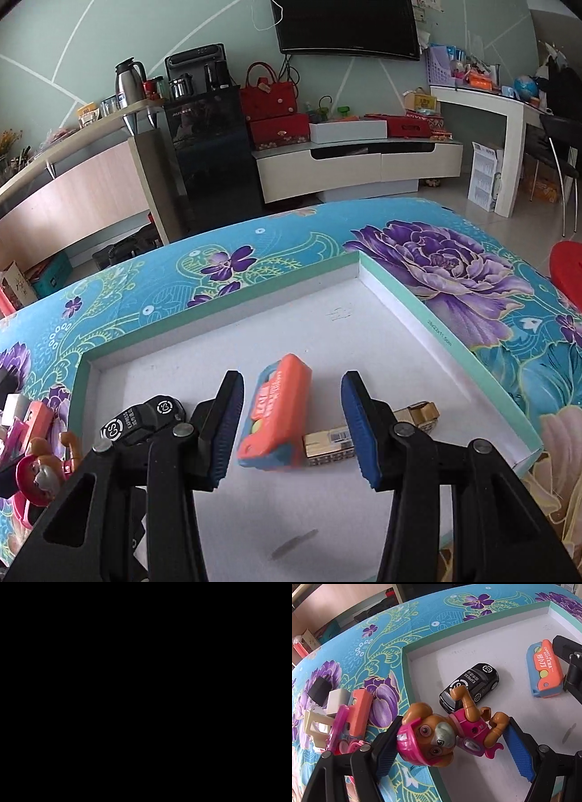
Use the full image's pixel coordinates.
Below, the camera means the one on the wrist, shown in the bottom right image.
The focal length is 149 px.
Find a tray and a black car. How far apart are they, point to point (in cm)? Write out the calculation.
Tray: at (474, 637), depth ≈ 22.0 cm
Black car: at (474, 683), depth ≈ 14.4 cm
Offset across the image ≈ 6.8 cm
Depth offset = 22.0 − 14.4 = 7.6 cm
Total distance = √(offset across the image² + depth offset²) = √(6.8² + 7.6²) = 10.2 cm
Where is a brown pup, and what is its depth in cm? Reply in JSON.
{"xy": [437, 737], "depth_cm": 8.0}
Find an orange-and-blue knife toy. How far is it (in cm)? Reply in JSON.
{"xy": [546, 671], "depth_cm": 14.5}
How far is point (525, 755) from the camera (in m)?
0.07
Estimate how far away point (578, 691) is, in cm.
5.1
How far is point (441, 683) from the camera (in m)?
0.18
